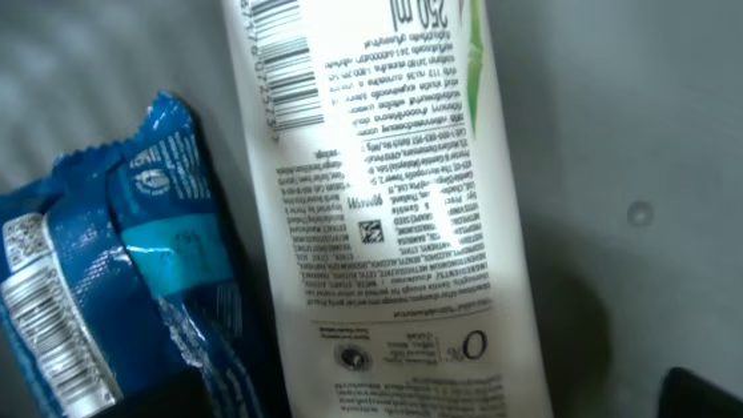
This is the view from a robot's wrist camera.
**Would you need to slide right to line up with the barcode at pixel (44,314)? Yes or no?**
No.

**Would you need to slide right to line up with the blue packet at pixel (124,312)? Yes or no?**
No.

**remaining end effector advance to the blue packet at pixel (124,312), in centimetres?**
1.0 cm.

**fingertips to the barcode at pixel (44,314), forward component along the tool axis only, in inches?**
0.3 in.

